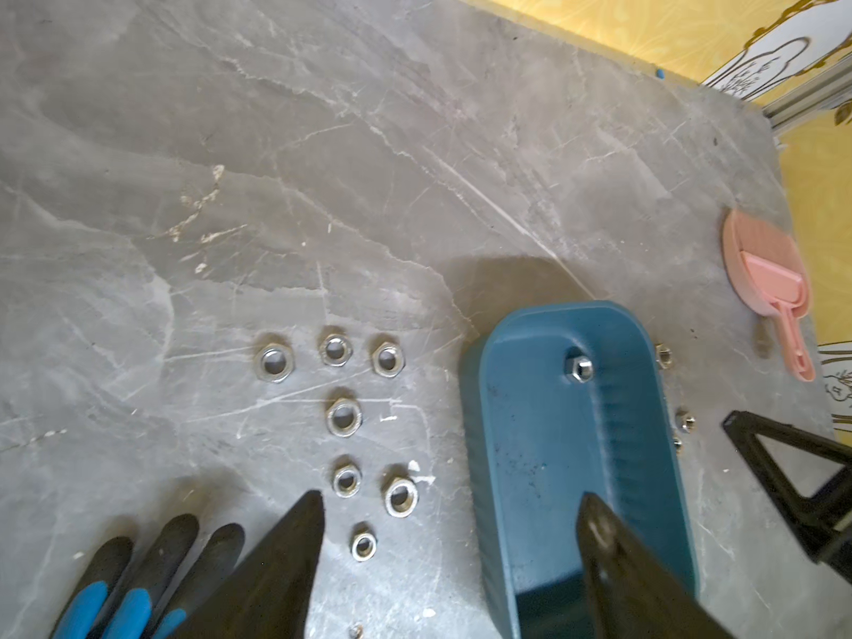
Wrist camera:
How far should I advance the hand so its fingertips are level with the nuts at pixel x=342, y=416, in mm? Estimated 137 mm.
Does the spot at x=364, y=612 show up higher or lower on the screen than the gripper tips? In the photo, the spot at x=364, y=612 appears lower than the gripper tips.
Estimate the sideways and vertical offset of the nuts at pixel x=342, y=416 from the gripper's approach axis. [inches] It's 2.9 in to the left and 3.7 in down.
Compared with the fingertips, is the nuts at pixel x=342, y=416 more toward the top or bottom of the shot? The nuts at pixel x=342, y=416 is nearer the top of the shot than the fingertips.
